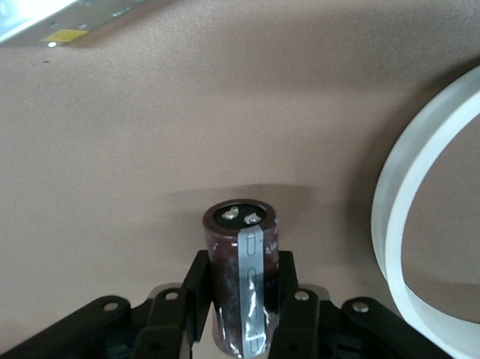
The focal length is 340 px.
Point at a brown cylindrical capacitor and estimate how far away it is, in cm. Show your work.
Position in the image: (240, 225)
Edges: (213, 281), (276, 275)
Size in pixels = √((276 − 213)² + (281 − 275)²) = 63 px
True size ≈ 2.5 cm
Depth = focal length × true size / size in pixels = 340 × 2.5 / 63 = 13.5 cm
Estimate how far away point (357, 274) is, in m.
0.179
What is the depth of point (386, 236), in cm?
14.3
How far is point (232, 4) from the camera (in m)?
0.139
